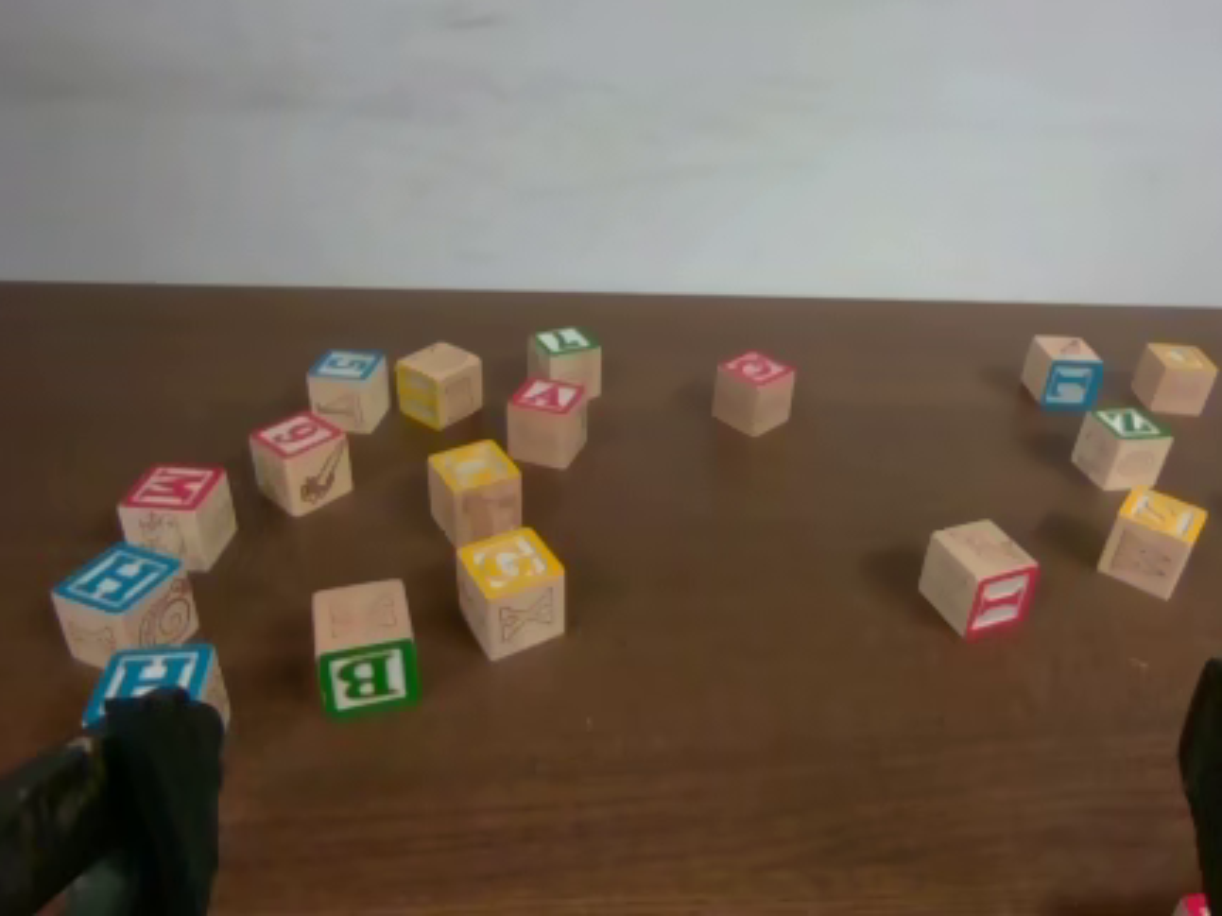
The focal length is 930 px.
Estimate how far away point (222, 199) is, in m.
0.572
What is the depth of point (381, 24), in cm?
53.3
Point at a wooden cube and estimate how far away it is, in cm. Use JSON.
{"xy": [367, 650], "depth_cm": 29.5}
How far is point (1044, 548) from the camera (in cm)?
41.3
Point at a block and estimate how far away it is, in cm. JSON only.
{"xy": [976, 579], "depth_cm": 34.5}
